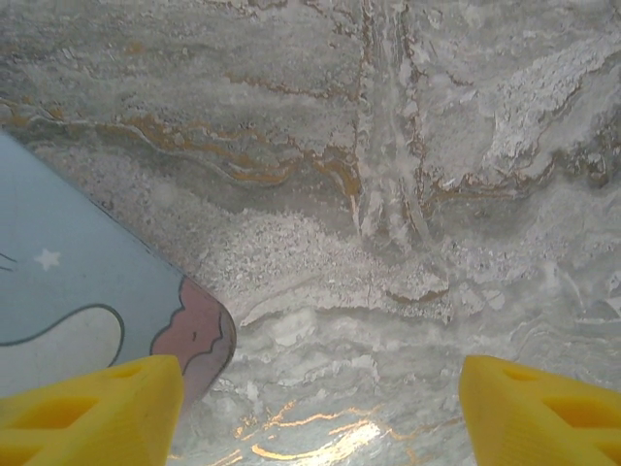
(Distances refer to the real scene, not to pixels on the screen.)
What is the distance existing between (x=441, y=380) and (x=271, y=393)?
0.098 m

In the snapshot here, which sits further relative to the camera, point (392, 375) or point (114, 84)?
point (392, 375)

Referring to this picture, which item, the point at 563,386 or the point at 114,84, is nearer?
the point at 563,386

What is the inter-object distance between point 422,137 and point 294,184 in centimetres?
8.5

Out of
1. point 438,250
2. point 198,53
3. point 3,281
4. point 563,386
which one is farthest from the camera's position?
point 438,250

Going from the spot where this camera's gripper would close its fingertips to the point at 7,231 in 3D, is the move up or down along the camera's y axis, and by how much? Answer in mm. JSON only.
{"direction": "up", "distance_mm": 36}

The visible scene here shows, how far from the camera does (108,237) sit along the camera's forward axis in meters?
0.109

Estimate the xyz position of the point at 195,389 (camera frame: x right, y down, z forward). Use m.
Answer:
(-0.035, 0.046, 0.112)

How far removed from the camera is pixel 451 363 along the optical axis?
21.9 centimetres

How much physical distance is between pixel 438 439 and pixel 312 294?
0.110m

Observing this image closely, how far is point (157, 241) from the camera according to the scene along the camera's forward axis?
0.183m

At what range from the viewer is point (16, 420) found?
0.063 meters

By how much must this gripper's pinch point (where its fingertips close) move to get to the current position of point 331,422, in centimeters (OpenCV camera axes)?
(0.7, 6.4, 10.5)

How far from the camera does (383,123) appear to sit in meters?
0.221

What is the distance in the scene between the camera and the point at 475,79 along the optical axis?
0.791 ft

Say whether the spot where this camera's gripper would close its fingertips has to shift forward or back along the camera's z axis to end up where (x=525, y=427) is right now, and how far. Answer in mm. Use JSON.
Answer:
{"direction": "back", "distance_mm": 27}

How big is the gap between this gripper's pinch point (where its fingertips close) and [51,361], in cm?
7.4

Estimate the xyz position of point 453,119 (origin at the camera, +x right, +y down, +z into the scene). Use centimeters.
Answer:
(8.5, -7.0, 23.4)

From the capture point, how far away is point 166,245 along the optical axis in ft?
0.603

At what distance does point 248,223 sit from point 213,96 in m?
0.068

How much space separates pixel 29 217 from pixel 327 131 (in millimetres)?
147

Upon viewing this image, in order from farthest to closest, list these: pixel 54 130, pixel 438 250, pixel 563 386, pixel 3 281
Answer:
pixel 438 250
pixel 54 130
pixel 3 281
pixel 563 386

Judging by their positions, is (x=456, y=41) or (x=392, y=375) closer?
(x=392, y=375)

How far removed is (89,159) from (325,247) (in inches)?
4.82

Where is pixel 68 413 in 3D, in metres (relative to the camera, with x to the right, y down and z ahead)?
(-0.047, 0.034, 0.072)

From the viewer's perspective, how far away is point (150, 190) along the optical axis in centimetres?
18.4

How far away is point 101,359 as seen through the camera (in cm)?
10.6
